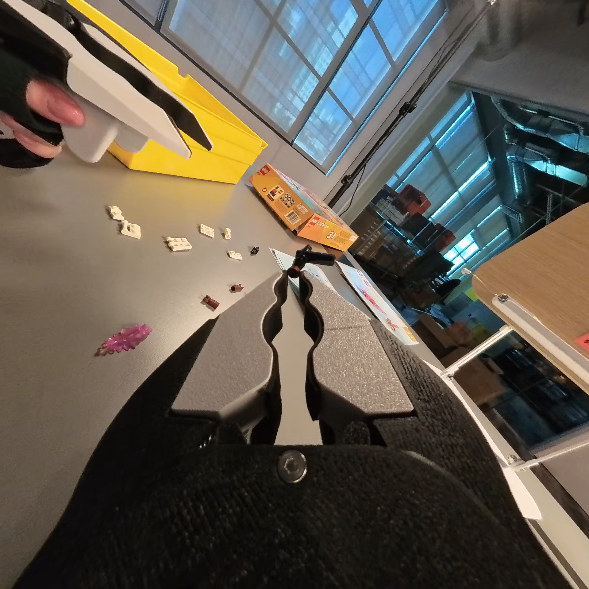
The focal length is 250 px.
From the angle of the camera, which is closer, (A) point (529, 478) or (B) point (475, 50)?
(A) point (529, 478)

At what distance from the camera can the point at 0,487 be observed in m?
0.086

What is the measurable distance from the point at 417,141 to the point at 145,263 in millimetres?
4057

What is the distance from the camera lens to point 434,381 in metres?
0.072

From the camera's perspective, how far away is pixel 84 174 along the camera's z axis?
23.7 cm

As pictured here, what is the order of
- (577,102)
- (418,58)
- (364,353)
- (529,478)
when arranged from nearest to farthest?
(364,353), (529,478), (577,102), (418,58)

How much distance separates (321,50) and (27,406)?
3.596m

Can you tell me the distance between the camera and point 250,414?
6.9 centimetres

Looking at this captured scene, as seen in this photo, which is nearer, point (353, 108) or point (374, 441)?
point (374, 441)

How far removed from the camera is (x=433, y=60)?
9.685ft

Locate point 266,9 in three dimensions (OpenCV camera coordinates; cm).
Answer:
(-25.3, -254.3, 220.2)

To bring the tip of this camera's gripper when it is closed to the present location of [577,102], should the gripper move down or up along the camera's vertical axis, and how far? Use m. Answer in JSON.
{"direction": "up", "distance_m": 1.621}

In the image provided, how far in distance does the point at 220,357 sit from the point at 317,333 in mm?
40

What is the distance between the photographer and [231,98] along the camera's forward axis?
2.516 meters

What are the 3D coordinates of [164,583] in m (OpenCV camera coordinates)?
(-0.020, 0.043, 0.037)

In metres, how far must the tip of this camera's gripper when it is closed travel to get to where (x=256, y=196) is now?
0.472

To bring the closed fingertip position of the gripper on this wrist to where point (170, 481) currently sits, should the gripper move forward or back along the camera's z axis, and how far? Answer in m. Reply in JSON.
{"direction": "back", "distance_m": 0.105}

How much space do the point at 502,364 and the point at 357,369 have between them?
191.30 inches

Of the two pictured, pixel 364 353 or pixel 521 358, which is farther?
pixel 521 358

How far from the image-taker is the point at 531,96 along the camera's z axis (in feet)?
7.628

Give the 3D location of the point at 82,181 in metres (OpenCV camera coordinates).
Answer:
(-0.196, -0.104, 0.228)

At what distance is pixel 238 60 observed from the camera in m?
2.364

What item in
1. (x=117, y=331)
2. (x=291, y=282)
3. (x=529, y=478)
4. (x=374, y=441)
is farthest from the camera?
(x=529, y=478)

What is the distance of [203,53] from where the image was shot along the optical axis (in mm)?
2232

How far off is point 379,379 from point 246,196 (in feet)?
1.686

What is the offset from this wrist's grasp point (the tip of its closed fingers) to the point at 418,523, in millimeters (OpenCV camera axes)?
(22, 53, -111)

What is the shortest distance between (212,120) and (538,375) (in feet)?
15.376
